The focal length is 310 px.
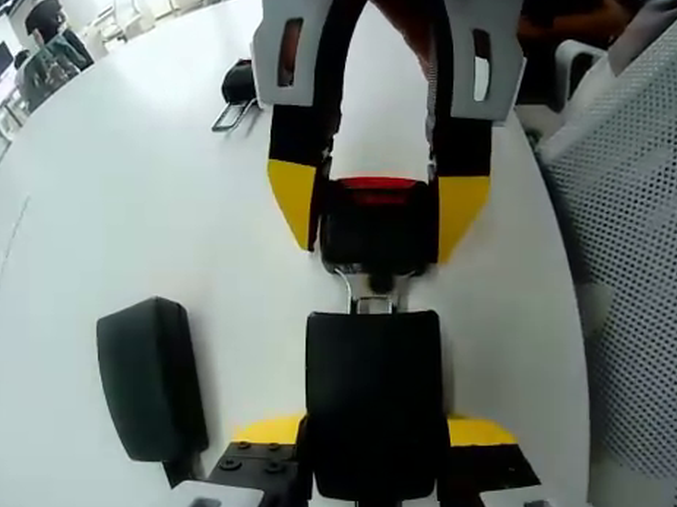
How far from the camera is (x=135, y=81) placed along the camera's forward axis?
29.3 centimetres

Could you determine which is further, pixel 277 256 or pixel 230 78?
pixel 230 78

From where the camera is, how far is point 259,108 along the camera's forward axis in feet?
0.693

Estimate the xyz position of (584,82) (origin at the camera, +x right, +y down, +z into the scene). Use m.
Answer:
(0.166, -0.124, 0.140)

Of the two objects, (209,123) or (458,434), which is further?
(209,123)

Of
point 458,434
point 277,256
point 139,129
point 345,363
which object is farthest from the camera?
point 139,129

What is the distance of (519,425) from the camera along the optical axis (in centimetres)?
10.6

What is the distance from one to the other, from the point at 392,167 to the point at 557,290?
0.374ft

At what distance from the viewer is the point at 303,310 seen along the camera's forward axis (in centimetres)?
14.2

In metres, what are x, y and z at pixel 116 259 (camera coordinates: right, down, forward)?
(-0.152, 0.002, 0.171)

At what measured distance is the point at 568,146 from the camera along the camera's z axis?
150mm

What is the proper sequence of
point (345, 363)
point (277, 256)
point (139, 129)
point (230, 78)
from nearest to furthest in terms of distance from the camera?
point (345, 363) < point (277, 256) < point (230, 78) < point (139, 129)

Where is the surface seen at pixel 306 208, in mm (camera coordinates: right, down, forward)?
(-14, -20, 133)

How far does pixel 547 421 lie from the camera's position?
104mm

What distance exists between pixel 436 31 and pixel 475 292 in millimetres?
115

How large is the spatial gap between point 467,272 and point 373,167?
80 millimetres

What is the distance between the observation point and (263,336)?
139 millimetres

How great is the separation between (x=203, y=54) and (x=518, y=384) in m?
0.414

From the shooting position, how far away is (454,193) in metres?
0.113

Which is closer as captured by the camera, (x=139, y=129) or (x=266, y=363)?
(x=266, y=363)

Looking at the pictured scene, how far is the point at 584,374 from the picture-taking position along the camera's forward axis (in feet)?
0.356

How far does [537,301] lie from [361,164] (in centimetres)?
12.2

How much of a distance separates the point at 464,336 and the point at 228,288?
0.117 m
